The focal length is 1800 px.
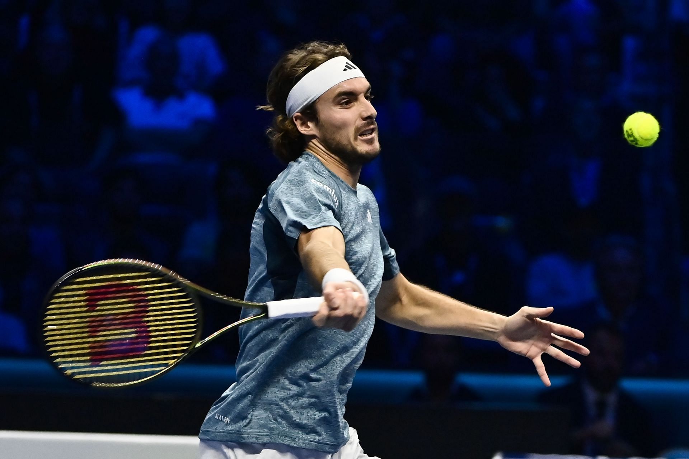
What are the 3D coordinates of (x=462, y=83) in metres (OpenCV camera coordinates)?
(0.77, -0.95, 11.66)

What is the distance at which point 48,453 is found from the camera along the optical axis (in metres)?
6.05

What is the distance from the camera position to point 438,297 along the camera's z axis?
5.65m

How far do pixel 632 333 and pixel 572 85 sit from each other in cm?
178

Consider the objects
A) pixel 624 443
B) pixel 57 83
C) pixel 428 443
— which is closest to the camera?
pixel 428 443

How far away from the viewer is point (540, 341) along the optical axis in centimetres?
545

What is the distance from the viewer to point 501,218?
11258 mm

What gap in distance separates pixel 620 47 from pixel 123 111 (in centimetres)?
328

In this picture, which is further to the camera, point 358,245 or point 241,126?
point 241,126

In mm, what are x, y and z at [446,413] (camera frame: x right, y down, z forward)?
(444, 800, 7824)

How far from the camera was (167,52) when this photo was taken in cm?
1199

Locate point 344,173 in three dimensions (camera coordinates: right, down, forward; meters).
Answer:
(0.00, -0.15, 4.95)

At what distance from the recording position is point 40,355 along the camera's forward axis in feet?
35.9

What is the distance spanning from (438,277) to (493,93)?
1.39 metres

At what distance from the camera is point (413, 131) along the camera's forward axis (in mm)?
11562

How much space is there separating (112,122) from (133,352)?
7415 millimetres

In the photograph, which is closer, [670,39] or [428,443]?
[428,443]

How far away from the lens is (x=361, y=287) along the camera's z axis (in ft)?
13.0

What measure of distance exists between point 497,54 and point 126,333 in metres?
7.43

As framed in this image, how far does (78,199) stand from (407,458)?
4.49 metres

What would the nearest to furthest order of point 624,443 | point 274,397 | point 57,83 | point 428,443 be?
point 274,397
point 428,443
point 624,443
point 57,83

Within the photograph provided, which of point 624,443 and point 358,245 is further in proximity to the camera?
point 624,443

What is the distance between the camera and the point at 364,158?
4930 millimetres
